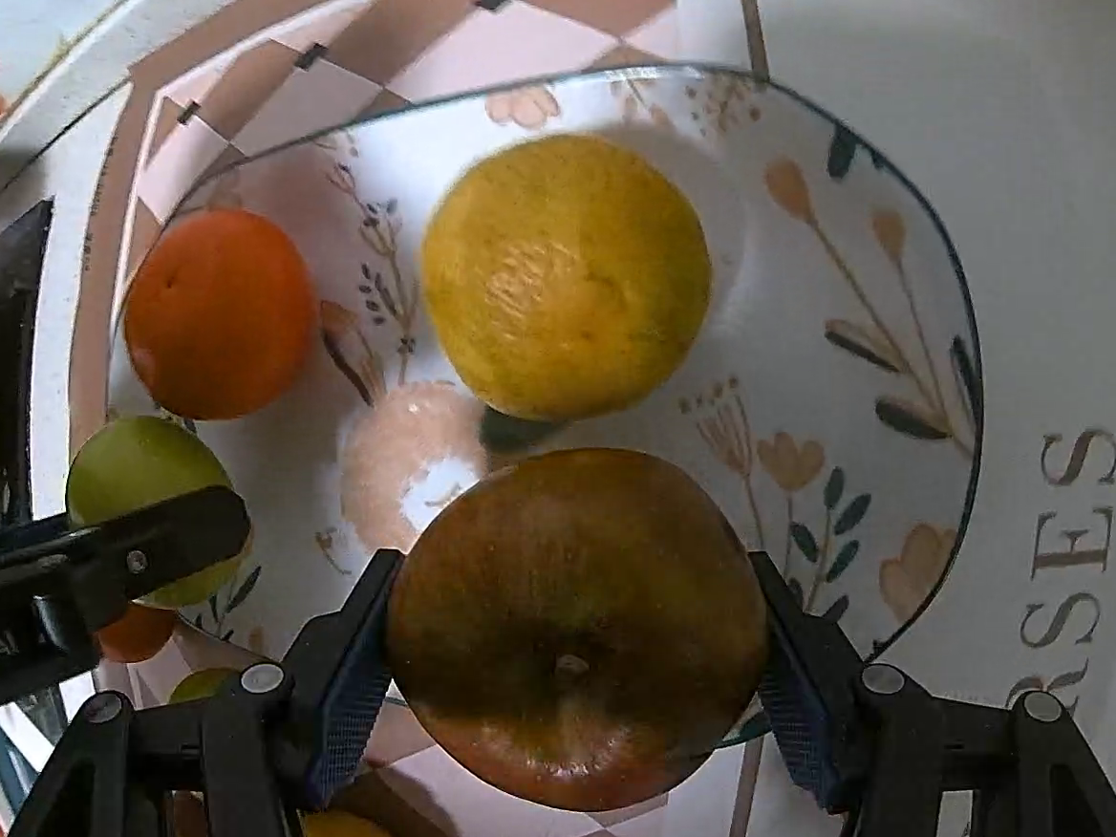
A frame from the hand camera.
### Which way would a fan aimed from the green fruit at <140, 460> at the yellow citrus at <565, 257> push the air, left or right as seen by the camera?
right

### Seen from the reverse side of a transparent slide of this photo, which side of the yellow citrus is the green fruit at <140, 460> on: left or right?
right

